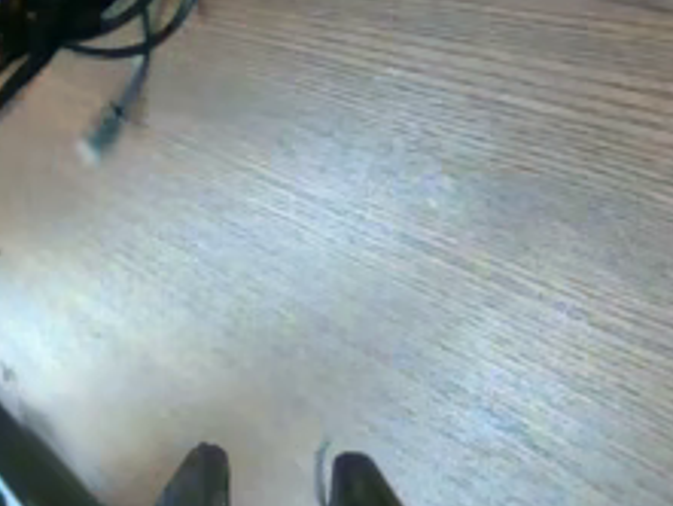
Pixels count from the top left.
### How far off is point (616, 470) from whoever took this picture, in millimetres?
227 millimetres.

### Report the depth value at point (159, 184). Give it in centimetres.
36.5 centimetres.

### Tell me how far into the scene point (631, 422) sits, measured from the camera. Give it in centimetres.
21.8 centimetres.

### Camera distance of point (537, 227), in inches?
8.7 inches.

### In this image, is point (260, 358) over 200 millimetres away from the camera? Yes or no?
Yes.

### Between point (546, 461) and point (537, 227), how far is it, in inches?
2.4 inches.

